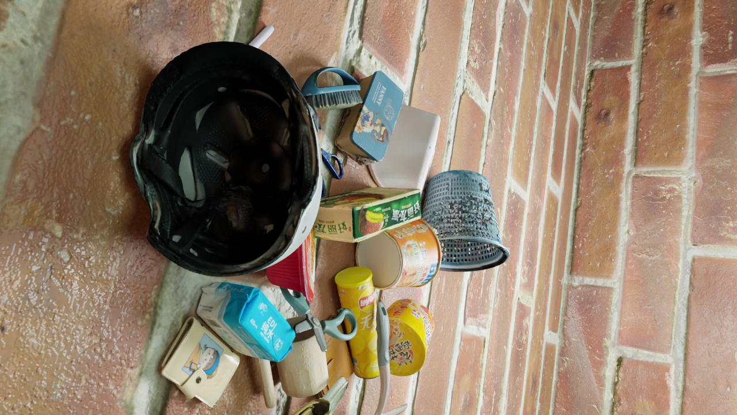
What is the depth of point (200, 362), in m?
0.72
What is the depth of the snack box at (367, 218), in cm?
97.6
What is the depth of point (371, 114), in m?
0.98
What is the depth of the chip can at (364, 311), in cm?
102.4
